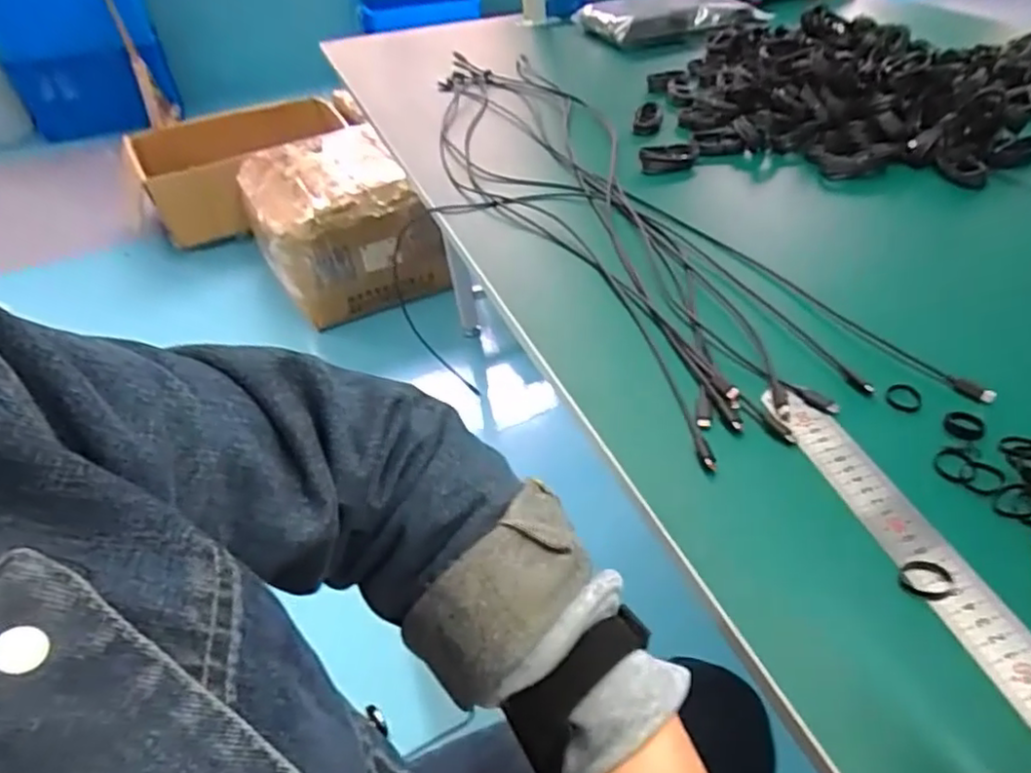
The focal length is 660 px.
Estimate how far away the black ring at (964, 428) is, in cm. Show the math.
Endpoints: (942, 420), (985, 433)
Real size ≈ 3.2 cm
Size in pixels = √((985 − 942)² + (433 − 420)²) = 45 px
Distance = focal length × real size / size in pixels = 660 × 3.2 / 45 = 46.9 cm
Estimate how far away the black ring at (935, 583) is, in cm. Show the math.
Endpoints: (898, 569), (955, 591)
Real size ≈ 3.5 cm
Size in pixels = √((955 − 898)² + (591 − 569)²) = 61 px
Distance = focal length × real size / size in pixels = 660 × 3.5 / 61 = 37.9 cm
